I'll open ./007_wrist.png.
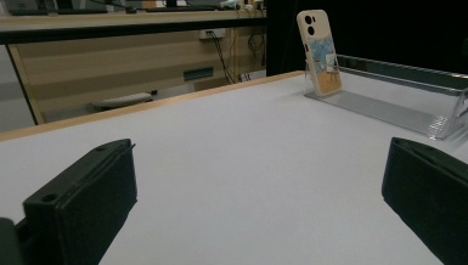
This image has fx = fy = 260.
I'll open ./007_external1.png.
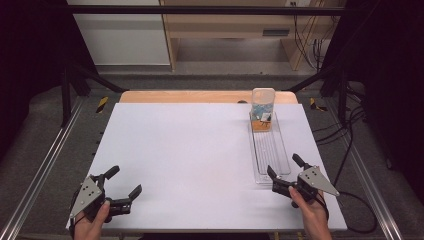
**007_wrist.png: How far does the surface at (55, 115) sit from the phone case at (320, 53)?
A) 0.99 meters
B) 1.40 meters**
B) 1.40 meters

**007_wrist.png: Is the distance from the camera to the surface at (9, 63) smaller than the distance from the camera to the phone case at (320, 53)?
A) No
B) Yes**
A) No

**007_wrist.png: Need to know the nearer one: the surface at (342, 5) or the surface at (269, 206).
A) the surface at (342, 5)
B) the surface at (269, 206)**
B) the surface at (269, 206)

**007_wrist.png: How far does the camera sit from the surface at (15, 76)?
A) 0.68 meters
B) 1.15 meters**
B) 1.15 meters

